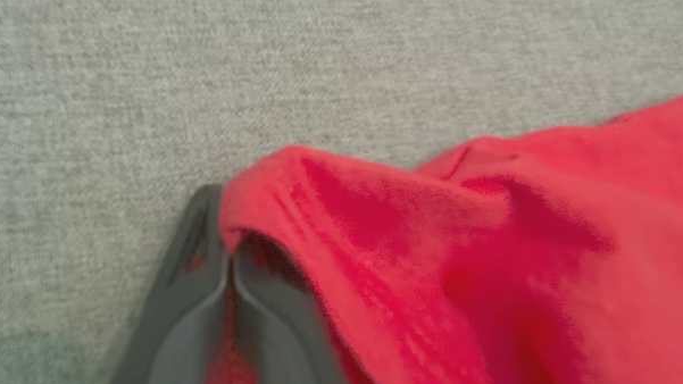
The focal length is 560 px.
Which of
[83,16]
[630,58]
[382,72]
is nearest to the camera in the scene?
[83,16]

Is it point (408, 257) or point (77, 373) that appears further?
point (408, 257)

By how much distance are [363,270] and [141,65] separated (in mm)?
56

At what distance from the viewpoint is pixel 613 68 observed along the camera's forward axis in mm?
158

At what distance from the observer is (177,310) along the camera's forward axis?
0.07m

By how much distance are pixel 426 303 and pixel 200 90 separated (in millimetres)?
59

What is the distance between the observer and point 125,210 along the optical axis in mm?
89

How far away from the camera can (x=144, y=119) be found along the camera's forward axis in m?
0.10

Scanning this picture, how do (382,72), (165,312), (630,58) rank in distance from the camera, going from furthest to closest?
(630,58) → (382,72) → (165,312)

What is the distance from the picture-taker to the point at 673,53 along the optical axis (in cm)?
17.1

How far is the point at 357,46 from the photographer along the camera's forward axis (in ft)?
0.40

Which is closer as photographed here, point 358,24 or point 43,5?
point 43,5

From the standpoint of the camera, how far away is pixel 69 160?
86 millimetres

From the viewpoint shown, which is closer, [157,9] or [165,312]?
[165,312]

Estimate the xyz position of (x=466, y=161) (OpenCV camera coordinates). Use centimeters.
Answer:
(2.5, -0.6, 12.3)

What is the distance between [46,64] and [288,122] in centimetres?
4.6

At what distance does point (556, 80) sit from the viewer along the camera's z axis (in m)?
0.15

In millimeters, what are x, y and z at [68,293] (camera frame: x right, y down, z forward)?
(-42, 16, 81)

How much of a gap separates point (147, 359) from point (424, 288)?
2.39 inches

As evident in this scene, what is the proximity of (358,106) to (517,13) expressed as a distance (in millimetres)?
57

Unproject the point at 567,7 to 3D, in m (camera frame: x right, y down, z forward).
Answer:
(0.057, -0.048, 0.157)

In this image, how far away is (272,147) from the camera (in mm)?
105

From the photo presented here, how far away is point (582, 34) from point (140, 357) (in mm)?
138
